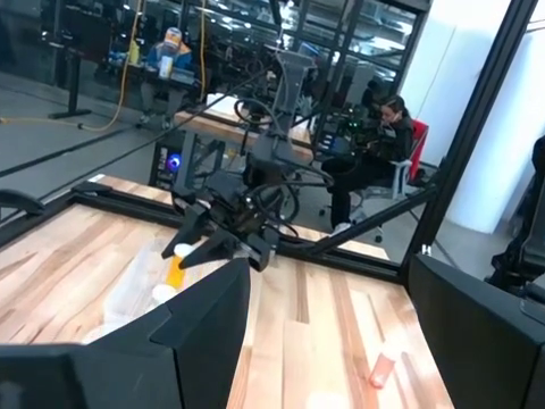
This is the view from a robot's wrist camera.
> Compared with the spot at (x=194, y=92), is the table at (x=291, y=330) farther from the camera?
no
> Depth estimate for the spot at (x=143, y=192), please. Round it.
Approximately 90 centimetres.
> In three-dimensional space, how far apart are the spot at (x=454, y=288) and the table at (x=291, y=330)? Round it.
My estimate is 54 centimetres.
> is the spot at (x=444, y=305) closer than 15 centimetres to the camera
yes
